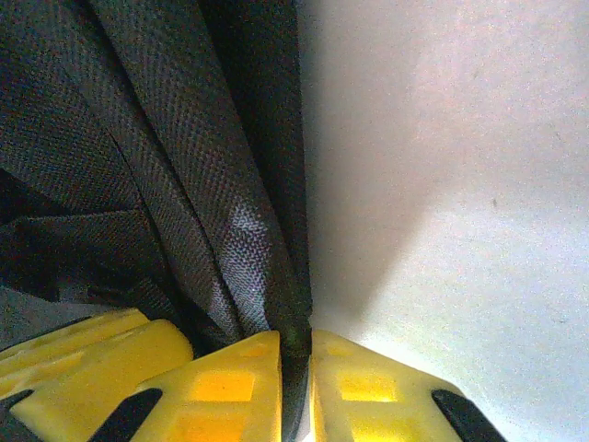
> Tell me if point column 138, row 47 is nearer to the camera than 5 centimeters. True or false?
False.
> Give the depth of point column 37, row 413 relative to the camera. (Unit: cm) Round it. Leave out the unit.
7
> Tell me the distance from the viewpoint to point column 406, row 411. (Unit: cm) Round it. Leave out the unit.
6
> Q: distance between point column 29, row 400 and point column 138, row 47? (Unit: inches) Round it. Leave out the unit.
3
